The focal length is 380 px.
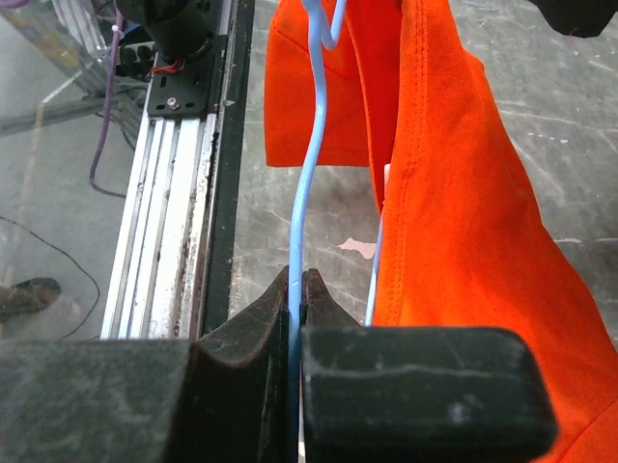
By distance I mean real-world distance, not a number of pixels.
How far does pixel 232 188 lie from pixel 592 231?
1.135 feet

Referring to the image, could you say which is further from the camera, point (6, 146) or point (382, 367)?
point (6, 146)

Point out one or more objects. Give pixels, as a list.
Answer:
- hanger (307, 184)

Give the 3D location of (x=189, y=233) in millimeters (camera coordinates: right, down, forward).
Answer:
(-130, 5, 390)

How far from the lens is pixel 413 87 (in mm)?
166

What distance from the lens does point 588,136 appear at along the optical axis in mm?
364

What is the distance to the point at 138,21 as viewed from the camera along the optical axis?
39.3cm

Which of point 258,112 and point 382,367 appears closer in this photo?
point 382,367

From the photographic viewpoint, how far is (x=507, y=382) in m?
0.04

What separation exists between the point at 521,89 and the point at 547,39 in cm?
7.2

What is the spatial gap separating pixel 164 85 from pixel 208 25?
9.1cm

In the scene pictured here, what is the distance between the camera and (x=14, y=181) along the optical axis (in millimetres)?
860

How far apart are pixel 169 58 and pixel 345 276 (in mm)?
324

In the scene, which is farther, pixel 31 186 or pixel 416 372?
pixel 31 186

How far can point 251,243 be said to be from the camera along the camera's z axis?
372mm

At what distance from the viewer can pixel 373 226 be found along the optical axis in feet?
1.19

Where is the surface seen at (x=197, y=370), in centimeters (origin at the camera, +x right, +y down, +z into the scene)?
(-1.2, 1.4, 3.7)

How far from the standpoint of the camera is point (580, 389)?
244mm
